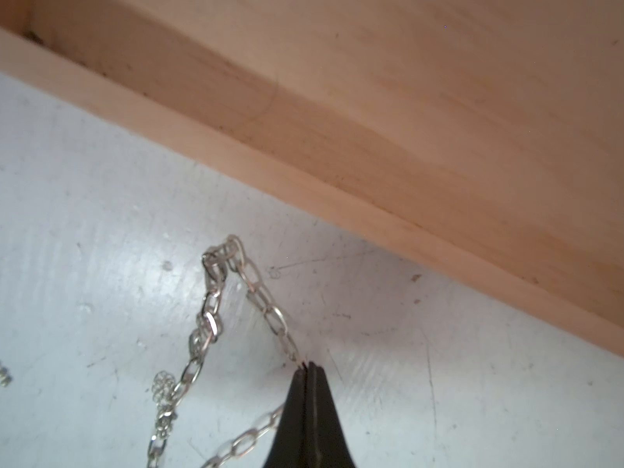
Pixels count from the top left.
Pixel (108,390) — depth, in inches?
4 in
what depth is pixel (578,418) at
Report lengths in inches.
5 in
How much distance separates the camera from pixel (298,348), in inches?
4 in
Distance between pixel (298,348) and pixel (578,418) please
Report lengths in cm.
14 cm
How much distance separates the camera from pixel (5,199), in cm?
8 cm
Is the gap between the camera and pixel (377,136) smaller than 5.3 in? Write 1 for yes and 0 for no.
1
